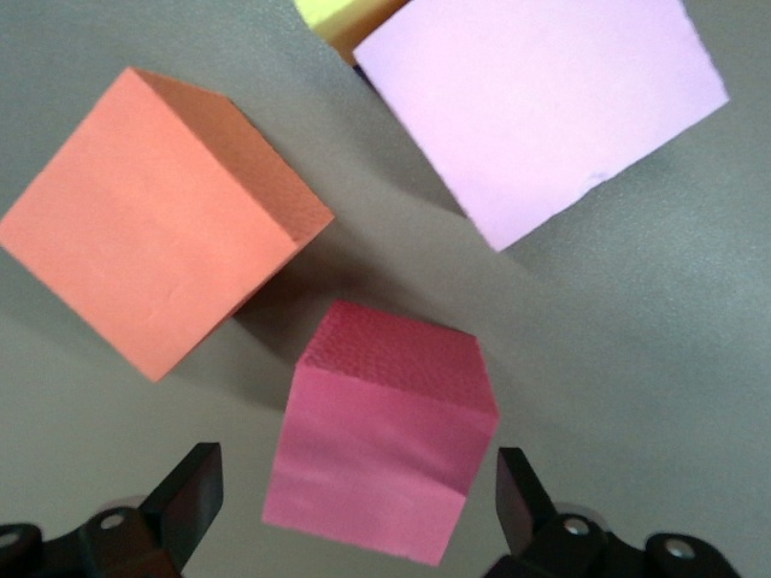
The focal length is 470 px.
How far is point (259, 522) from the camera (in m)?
0.23
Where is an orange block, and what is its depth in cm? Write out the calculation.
Location: (162, 216)
Endpoints: (73, 134), (249, 296)
Apparent span = sqrt((249 - 73)**2 + (296 - 134)**2) = 239 px
Physical span ~ 5.9 cm
Depth = focal length * physical span / apparent span = 470 * 5.9 / 239 = 11.6 cm
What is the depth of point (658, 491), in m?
0.21
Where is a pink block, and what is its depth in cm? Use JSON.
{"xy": [392, 420], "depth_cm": 13.4}
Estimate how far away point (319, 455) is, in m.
0.14
